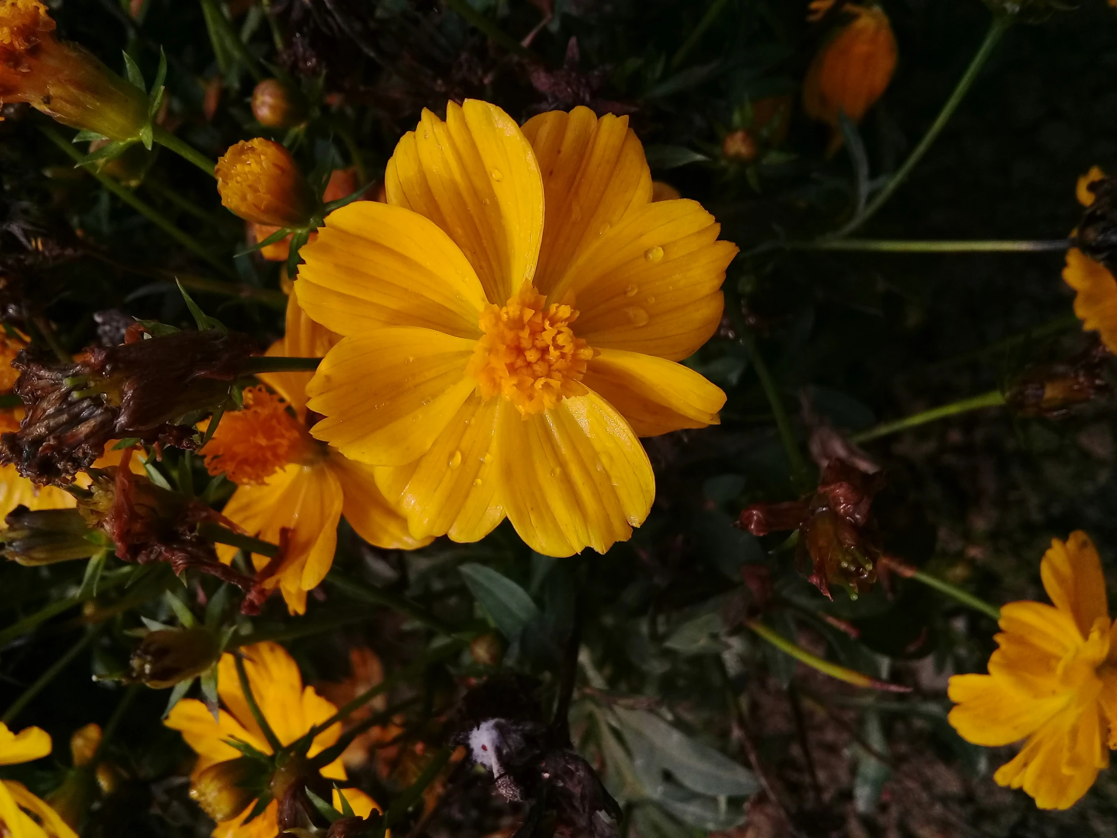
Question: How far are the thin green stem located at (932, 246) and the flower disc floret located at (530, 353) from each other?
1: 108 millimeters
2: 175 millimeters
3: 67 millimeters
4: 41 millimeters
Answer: 3

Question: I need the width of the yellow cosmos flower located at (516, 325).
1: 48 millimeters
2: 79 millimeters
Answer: 1

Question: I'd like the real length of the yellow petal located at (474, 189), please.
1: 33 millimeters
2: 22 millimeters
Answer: 2

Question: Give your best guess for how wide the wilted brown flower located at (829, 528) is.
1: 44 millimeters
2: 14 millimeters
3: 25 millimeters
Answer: 2

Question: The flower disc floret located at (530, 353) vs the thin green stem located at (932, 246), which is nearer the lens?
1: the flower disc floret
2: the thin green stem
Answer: 1

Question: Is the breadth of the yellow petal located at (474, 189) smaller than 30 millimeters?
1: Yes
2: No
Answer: 1

